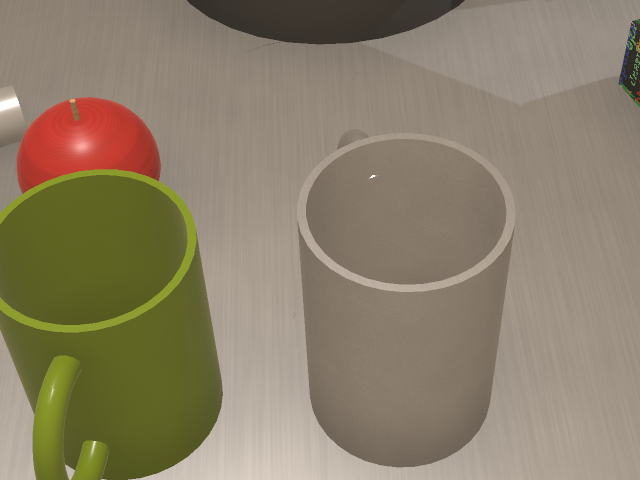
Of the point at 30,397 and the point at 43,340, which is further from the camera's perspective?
the point at 30,397

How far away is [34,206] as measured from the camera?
1.344 ft

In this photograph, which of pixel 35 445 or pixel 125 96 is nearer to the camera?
pixel 35 445

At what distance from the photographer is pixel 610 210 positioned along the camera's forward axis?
1.699 ft

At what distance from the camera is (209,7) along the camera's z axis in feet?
2.024

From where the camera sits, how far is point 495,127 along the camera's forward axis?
55.7 centimetres

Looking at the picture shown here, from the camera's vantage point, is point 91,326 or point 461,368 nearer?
point 91,326

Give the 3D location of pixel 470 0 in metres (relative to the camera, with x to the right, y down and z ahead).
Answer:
(0.083, -0.132, 0.626)

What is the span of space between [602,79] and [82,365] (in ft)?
1.062

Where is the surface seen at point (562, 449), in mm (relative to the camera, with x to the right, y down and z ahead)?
(93, 80, 436)

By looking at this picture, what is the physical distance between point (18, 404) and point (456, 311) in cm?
19.4

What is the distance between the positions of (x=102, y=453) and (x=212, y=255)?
0.402 ft

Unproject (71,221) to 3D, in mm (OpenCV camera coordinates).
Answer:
(-93, -7, 425)

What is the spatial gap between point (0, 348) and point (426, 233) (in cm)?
18.6

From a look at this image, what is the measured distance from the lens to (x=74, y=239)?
1.418 ft

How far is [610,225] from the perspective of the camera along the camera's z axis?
51.2 centimetres

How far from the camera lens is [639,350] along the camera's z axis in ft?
1.528

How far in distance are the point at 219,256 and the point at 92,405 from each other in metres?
0.127

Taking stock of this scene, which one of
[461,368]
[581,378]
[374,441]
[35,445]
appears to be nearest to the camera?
[35,445]

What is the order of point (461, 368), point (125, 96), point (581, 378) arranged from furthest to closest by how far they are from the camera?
1. point (125, 96)
2. point (581, 378)
3. point (461, 368)

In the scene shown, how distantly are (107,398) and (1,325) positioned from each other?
4.4cm

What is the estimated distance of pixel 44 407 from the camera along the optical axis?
36.1cm

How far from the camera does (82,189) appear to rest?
1.364ft
